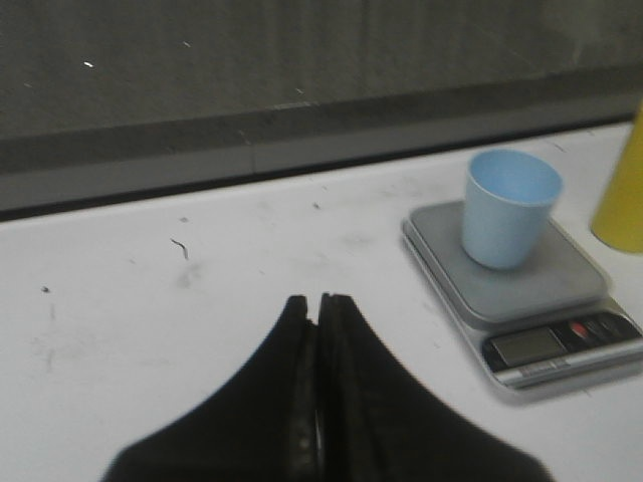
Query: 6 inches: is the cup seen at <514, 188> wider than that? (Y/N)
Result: N
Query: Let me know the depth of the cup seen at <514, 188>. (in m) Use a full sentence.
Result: The camera is separated from the cup seen at <514, 188> by 0.440 meters.
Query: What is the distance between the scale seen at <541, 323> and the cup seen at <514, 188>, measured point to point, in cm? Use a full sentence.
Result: The distance from the scale seen at <541, 323> to the cup seen at <514, 188> is 11.8 centimeters.
